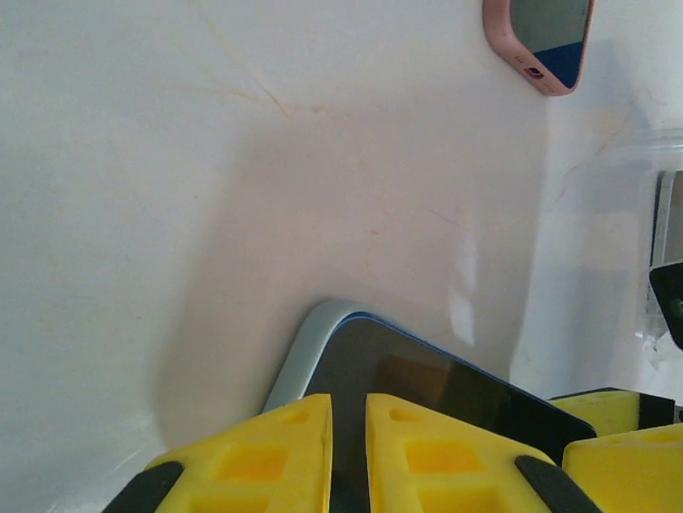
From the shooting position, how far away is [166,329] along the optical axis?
0.318 ft

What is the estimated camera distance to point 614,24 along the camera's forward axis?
25.4 cm

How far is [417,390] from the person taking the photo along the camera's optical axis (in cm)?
13.9

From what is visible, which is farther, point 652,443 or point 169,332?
point 652,443

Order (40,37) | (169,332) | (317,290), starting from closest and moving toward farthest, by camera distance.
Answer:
(40,37) < (169,332) < (317,290)

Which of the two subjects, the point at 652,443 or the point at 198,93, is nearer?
the point at 198,93

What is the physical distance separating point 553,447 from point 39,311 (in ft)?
0.63

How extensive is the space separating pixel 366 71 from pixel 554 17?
0.368 feet

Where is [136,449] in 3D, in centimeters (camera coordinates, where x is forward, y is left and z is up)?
(9.5, 4.6, -4.4)

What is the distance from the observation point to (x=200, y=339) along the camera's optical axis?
0.10m

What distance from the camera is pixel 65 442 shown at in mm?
86

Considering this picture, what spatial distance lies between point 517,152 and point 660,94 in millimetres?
229

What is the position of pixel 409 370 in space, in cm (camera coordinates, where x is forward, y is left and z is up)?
(13.6, -2.2, -3.6)

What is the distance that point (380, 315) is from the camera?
5.64 inches

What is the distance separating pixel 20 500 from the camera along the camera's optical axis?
8.2cm

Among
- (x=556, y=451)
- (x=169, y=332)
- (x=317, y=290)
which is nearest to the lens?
(x=169, y=332)

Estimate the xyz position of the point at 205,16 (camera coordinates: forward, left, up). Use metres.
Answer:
(0.096, 0.031, 0.054)

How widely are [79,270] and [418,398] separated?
0.10 m

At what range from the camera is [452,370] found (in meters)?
0.15

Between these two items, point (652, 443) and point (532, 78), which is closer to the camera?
point (652, 443)

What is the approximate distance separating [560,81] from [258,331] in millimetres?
176

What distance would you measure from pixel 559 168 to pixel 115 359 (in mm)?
222

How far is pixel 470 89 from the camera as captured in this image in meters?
0.17
